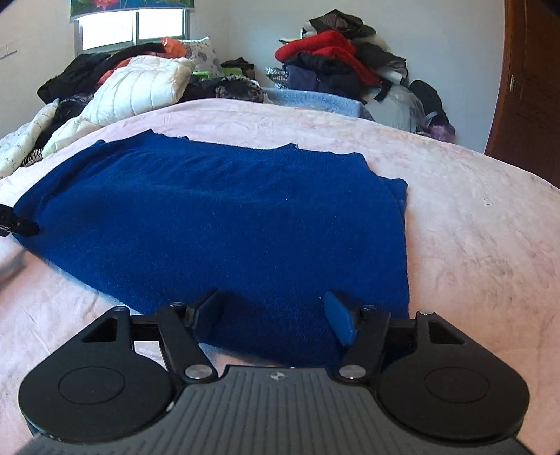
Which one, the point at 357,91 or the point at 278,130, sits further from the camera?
the point at 357,91

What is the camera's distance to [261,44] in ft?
6.68

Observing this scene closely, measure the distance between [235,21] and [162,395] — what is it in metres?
2.92

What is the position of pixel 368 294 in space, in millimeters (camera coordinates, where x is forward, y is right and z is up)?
(129, 47, -35)

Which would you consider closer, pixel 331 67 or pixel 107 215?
pixel 107 215

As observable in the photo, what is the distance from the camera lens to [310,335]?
0.376 ft

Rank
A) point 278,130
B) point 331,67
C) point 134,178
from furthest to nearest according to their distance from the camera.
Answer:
point 331,67 → point 278,130 → point 134,178

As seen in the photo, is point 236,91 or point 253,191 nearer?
point 253,191

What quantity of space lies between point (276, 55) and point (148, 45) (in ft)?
3.76

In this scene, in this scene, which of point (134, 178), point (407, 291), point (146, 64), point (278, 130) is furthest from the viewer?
point (146, 64)

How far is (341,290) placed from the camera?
5.27 inches

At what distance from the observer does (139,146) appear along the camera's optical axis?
1.112 ft

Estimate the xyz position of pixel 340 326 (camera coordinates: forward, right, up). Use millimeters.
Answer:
(99, 25, -40)

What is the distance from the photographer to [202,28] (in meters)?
1.90

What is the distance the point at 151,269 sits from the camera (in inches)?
6.19

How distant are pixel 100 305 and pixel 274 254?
0.12 m

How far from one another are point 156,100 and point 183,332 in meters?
0.66

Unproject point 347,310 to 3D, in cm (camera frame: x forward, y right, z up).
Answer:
(9.6, 2.6, -3.2)

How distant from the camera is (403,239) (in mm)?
181

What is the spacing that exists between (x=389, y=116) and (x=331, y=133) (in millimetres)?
1263

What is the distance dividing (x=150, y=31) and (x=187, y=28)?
370 mm

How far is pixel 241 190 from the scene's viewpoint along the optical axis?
0.23m

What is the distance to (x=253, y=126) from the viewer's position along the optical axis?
425 millimetres
